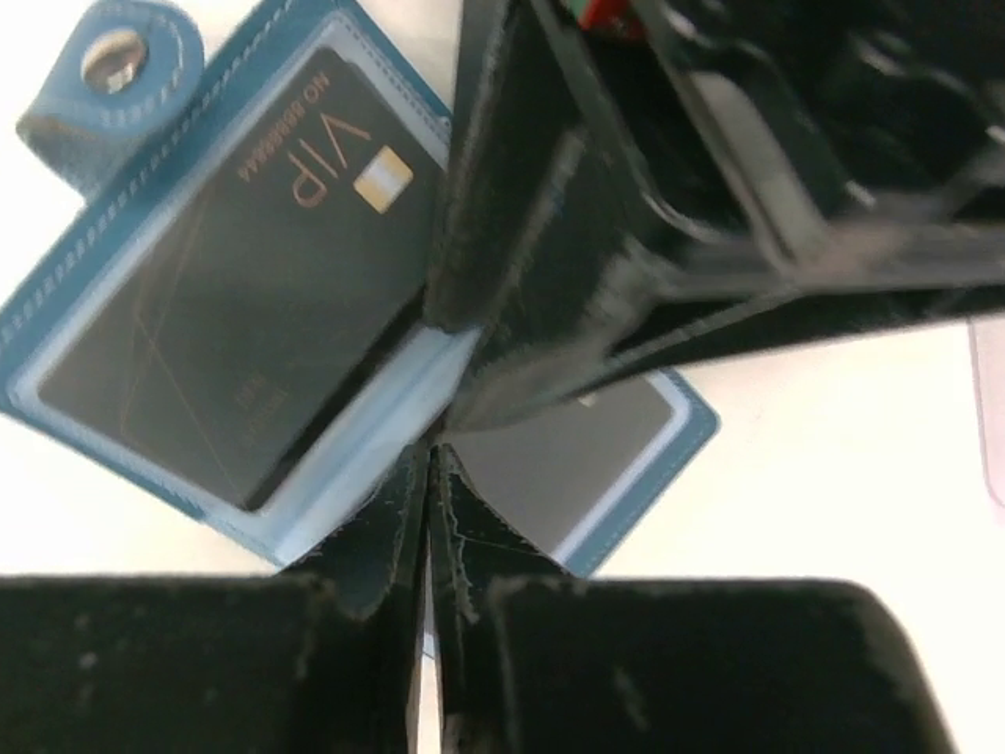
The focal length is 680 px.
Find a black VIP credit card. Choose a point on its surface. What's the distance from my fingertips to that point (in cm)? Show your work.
Where the fingertips would meet: pixel (427, 456), depth ≈ 15.0 cm
Black VIP credit card: pixel (250, 325), depth ≈ 13.7 cm
Ahead = object depth − fingertip depth = 13.7 − 15.0 = -1.3 cm
Right of the fingertips ≈ -3.6 cm
Down from the fingertips ≈ -2.8 cm
Total distance = √(ahead² + right² + down²) = √((-1.3)² + (-3.6)² + (-2.8)²) = 4.7 cm
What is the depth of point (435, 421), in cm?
15.8
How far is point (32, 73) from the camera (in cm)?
11.8
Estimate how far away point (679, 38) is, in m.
0.062
